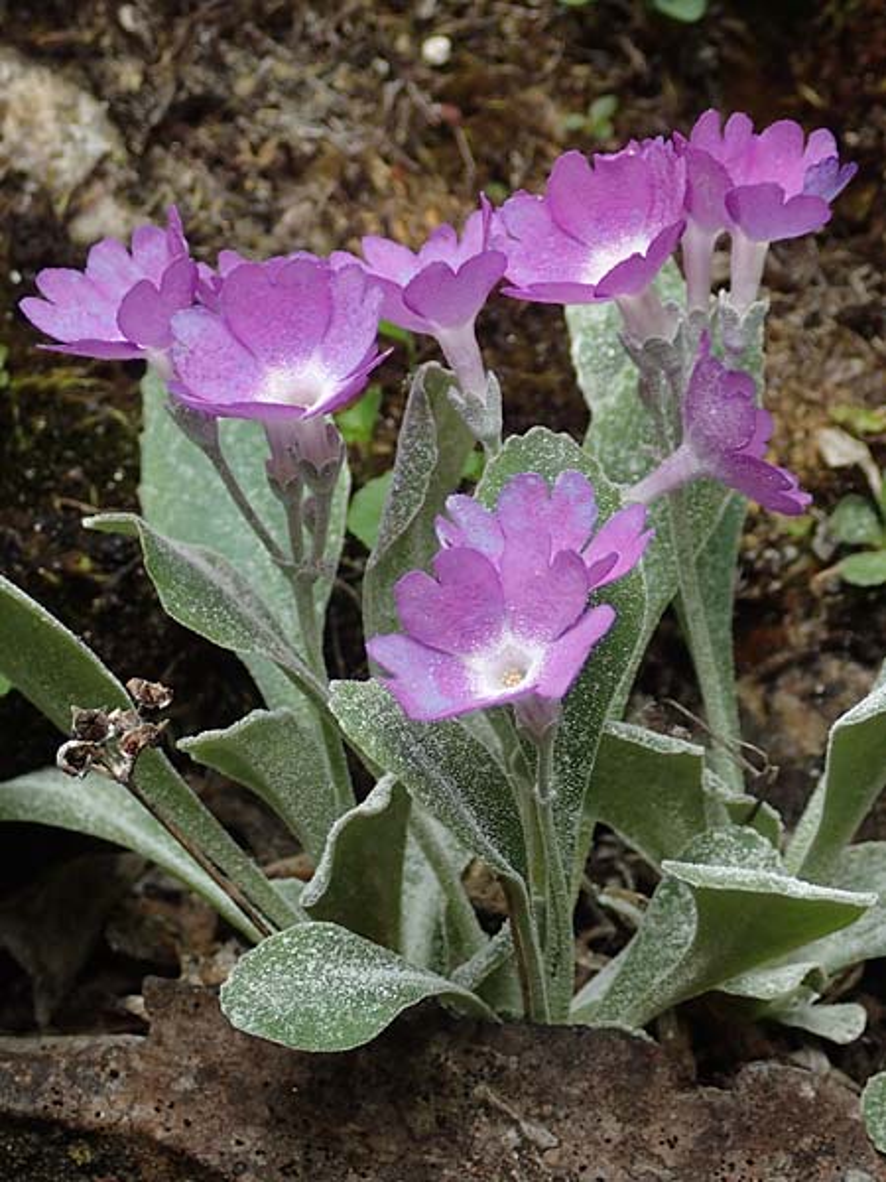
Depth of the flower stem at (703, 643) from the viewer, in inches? Roughly 9.1 in.
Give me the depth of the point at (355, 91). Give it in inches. Roughly 12.3 in.
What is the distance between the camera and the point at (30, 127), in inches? Roughly 11.6 in.
